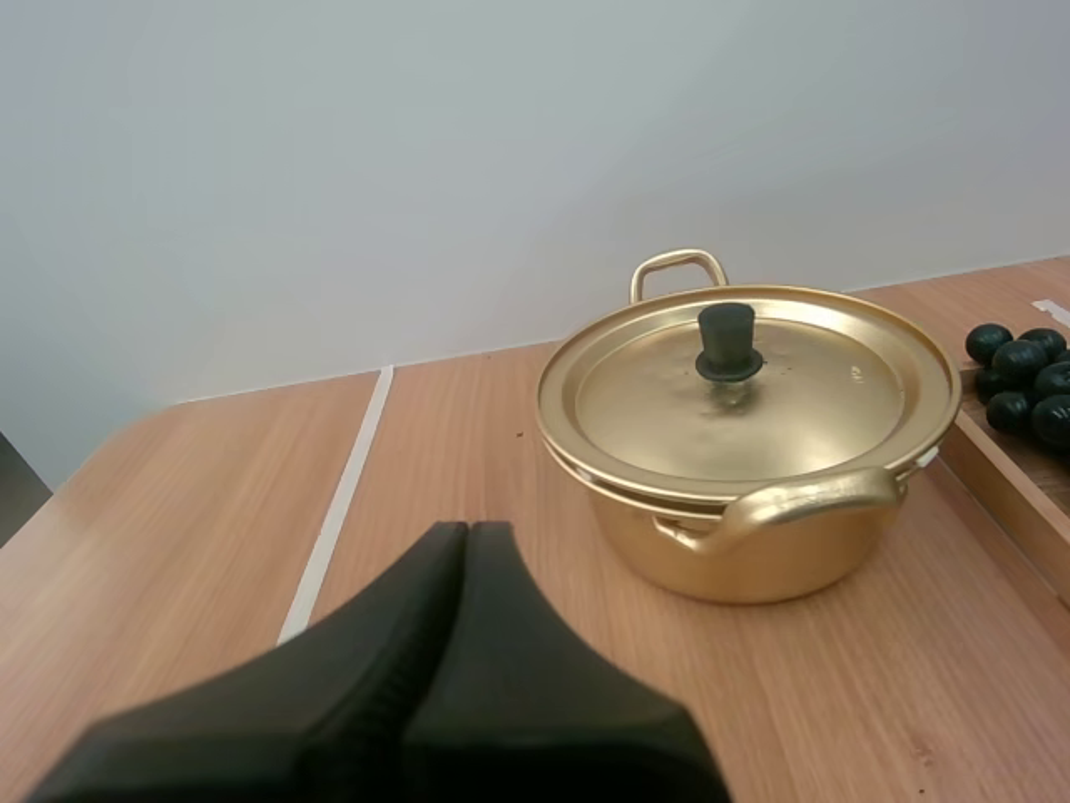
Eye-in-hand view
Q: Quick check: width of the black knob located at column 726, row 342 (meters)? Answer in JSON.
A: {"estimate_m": 0.021}
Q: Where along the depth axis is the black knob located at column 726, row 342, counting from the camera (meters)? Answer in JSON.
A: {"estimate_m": 0.261}
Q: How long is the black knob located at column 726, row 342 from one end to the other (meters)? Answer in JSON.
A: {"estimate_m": 0.032}
